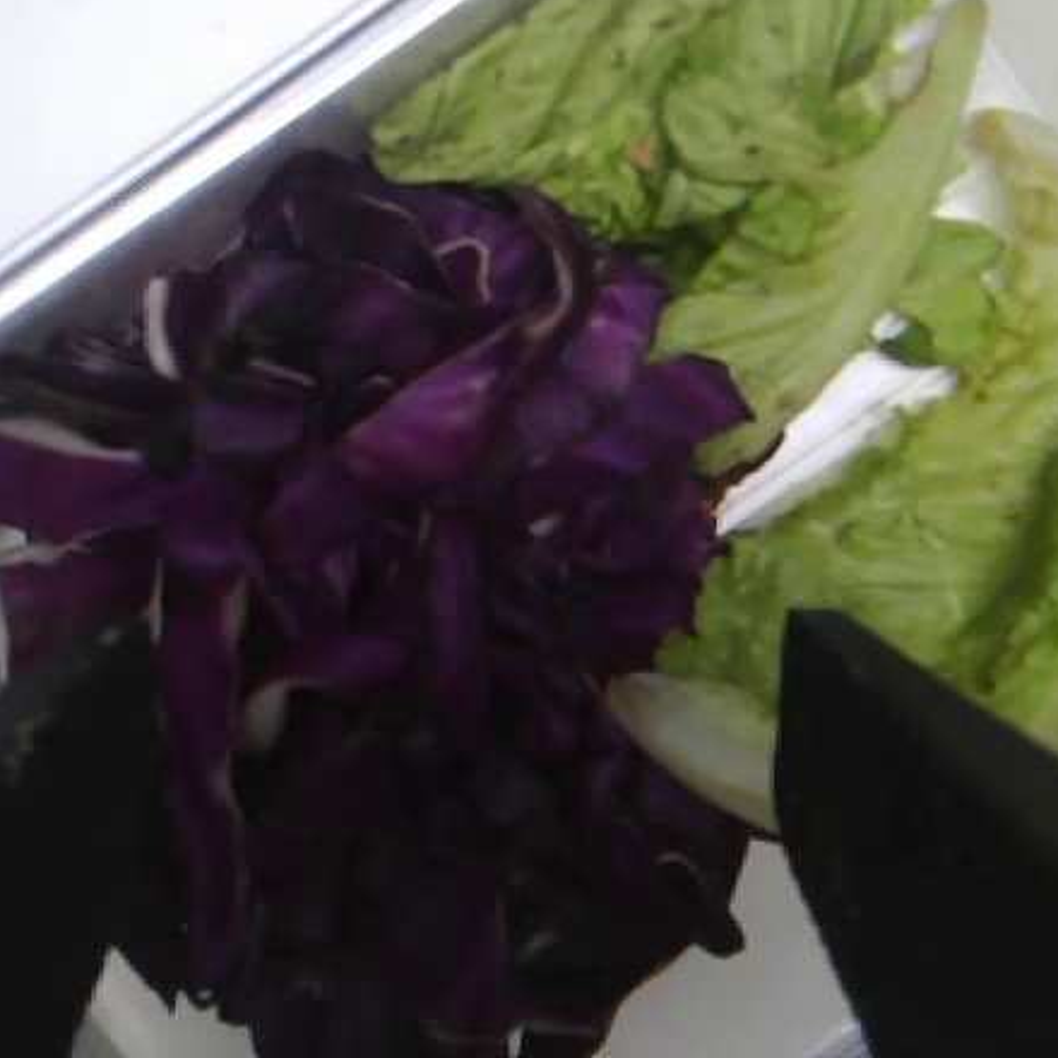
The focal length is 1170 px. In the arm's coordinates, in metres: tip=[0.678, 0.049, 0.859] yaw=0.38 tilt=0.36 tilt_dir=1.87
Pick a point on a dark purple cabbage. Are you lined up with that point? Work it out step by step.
Dark purple cabbage: pixel (434, 626)
Going straight down, the gripper lands at: (455, 623)
Offset right in the picture ≈ -0.004 m
Offset up in the picture ≈ -0.001 m
Picture right, in the arm's axes = (cos(yaw), sin(yaw)) = (cos(0.38), sin(0.38)) = (0.929, 0.371)
Picture up, in the arm's axes = (-sin(yaw), cos(yaw)) = (-0.371, 0.929)
Move = offset right × picture right + offset up × picture up = -0.004 × (0.929, 0.371) + (-0.001) × (-0.371, 0.929) = (-0.003, -0.002) m
New position = tip + move = (0.678, 0.049) + (-0.003, -0.002) = (0.675, 0.047) m
Distance to move = √((-0.003)² + (-0.002)²) = 0.004 m
Lined up (within 0.02 m)? 0.004 < 0.02, so yes
